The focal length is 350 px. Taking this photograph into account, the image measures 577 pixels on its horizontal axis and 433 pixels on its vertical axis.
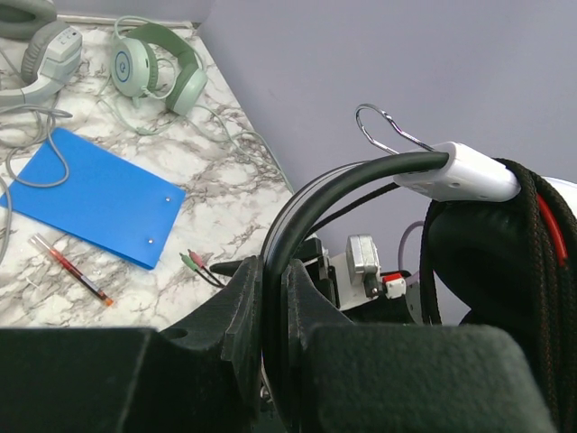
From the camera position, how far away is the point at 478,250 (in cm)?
16.5

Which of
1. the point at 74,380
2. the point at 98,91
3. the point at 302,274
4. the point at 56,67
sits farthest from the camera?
the point at 98,91

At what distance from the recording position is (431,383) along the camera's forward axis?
0.031m

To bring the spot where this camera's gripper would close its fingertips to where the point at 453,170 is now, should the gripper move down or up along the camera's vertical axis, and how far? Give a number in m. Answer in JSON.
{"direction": "up", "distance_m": 0.039}

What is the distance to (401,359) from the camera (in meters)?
0.032

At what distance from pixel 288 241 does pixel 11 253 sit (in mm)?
510

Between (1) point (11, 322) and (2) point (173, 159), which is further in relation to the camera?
(2) point (173, 159)

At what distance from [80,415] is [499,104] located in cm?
73.7

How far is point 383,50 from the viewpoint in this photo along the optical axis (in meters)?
0.692

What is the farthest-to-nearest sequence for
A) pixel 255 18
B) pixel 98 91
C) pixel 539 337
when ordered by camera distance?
1. pixel 255 18
2. pixel 98 91
3. pixel 539 337

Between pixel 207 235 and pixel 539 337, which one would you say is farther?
pixel 207 235

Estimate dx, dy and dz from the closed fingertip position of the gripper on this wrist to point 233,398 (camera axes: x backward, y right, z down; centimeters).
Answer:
(8.9, -0.3, 1.2)

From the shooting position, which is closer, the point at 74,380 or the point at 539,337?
the point at 74,380

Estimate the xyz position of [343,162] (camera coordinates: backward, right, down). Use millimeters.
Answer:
(-830, 121, -136)

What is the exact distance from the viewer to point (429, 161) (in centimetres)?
13.8

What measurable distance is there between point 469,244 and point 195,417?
155mm

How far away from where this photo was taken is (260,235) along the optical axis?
30.73 inches

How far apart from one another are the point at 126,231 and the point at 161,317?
0.152 metres

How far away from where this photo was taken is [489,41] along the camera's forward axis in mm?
593

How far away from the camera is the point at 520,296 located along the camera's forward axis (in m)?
0.163

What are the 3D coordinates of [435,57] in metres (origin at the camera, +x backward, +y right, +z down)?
(-0.646, 0.266, -0.302)

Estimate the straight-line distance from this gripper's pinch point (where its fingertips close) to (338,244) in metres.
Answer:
0.780

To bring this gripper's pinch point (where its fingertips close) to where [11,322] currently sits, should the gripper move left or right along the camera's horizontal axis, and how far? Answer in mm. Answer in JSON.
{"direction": "left", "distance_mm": 349}

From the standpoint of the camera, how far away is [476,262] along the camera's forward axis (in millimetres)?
172

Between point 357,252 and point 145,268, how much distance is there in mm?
390

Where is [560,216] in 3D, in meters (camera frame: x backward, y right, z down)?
(-0.135, 0.104, -0.002)

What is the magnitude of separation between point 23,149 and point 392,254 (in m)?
0.741
